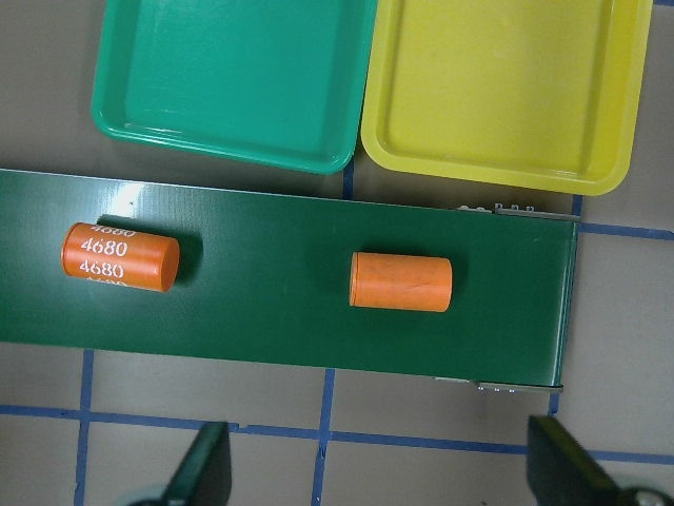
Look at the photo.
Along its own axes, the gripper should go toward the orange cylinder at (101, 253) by 207 mm to the left and 30 mm up.
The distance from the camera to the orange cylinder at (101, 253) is 400 mm.
